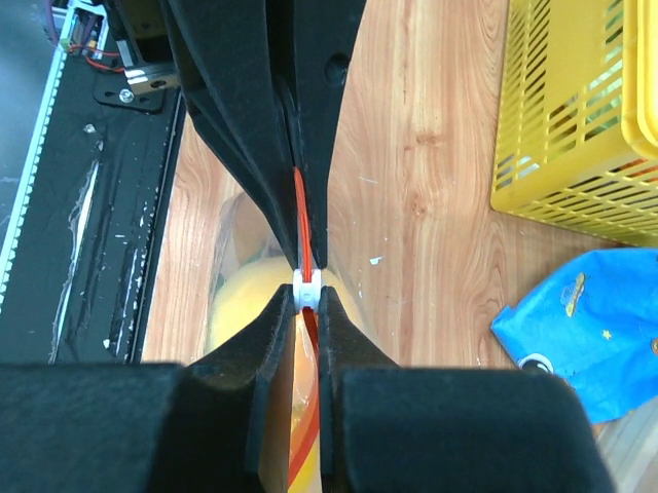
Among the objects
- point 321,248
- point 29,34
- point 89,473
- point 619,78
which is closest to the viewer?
point 89,473

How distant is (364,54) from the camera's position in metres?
0.498

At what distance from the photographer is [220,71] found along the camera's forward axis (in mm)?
98

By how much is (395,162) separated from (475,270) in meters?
0.158

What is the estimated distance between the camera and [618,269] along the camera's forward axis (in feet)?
1.415

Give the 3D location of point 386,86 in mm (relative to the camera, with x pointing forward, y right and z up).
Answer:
(495, 75, 195)

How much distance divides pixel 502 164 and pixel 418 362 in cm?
25.0

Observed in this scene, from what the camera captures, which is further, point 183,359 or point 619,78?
point 183,359

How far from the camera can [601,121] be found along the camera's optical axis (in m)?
0.302

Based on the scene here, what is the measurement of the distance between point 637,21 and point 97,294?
0.496 metres

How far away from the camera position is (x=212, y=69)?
97 millimetres

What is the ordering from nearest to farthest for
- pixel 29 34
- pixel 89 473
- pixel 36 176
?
pixel 89 473
pixel 36 176
pixel 29 34

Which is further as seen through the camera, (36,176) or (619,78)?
(36,176)

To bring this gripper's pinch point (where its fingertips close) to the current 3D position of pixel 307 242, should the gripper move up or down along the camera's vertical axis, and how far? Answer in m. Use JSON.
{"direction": "up", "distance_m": 0.020}

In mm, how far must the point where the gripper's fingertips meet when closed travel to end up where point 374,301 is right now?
296

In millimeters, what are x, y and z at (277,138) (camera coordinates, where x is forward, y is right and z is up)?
(120, -15, 32)

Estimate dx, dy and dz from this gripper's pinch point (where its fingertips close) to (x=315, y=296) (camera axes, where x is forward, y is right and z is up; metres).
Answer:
(-0.015, 0.003, 0.002)

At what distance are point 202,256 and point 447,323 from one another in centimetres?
27.7

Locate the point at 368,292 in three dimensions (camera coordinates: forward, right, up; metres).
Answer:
(0.437, 0.046, -0.053)

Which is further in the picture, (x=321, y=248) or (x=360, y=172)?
(x=360, y=172)

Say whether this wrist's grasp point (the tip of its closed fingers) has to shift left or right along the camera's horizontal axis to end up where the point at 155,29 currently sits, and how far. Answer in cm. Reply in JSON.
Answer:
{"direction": "left", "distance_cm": 4.2}

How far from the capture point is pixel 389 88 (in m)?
0.494

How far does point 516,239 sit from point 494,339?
12.5cm

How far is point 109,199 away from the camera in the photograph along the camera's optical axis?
1.331 ft

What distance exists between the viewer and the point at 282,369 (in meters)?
0.074

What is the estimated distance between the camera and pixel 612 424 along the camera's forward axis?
44.8 cm

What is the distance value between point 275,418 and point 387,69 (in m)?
0.508
